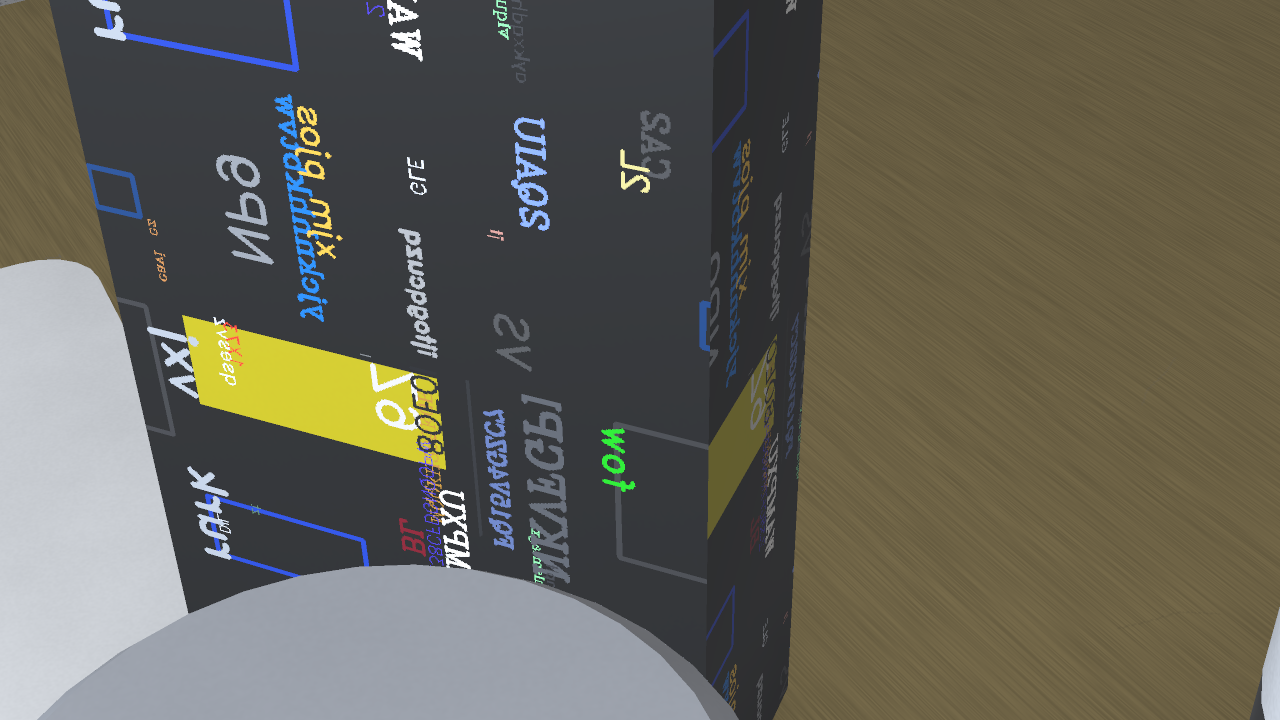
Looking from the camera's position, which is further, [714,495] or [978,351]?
[978,351]

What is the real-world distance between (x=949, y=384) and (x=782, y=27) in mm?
177

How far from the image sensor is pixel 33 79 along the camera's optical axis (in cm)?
50.4

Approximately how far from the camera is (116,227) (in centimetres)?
25.3

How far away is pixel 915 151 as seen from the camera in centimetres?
46.5

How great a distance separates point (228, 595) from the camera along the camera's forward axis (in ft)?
0.958

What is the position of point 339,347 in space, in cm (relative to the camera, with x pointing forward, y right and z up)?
(24.9, -4.2, 0.2)

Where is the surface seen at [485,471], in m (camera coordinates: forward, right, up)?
(0.251, -0.022, -0.016)

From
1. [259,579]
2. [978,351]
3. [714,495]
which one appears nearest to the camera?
[714,495]

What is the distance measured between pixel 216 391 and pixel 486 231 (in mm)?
61

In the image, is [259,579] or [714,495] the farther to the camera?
[259,579]

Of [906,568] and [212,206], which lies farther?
[906,568]

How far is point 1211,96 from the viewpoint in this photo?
1.597 feet

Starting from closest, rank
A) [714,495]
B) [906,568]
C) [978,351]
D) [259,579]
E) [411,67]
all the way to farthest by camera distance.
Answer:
1. [411,67]
2. [714,495]
3. [259,579]
4. [906,568]
5. [978,351]

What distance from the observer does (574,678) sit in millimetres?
168

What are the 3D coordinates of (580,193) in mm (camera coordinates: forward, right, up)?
(217, -7, 20)

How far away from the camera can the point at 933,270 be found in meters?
0.420

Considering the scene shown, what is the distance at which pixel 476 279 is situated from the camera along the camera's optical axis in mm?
231

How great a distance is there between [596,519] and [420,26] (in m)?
0.074

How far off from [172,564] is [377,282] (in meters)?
0.127

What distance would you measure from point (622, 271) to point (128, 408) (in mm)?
194

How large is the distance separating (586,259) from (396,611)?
62 millimetres

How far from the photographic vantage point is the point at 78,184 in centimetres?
45.7
